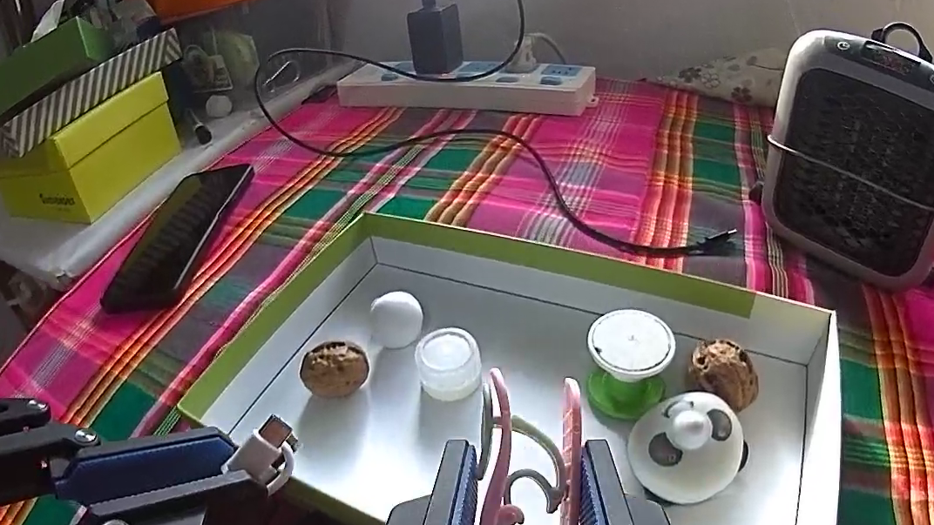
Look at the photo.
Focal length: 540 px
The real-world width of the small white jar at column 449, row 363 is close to three centimetres.
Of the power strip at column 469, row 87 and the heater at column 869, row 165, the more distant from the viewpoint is the power strip.
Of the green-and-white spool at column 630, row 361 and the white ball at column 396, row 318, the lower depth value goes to the green-and-white spool.
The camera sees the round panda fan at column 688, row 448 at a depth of eighteen centimetres.
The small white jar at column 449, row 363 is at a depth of twenty-two centimetres.
